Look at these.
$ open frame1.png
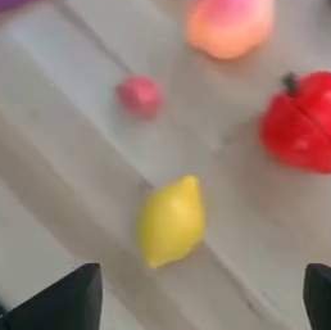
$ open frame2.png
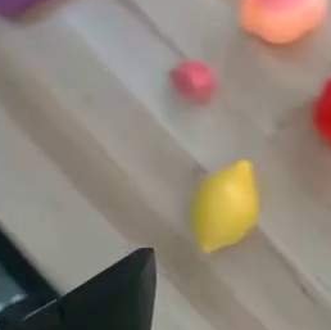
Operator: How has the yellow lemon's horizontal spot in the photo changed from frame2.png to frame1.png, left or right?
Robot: left
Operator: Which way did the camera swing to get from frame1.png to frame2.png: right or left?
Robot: left
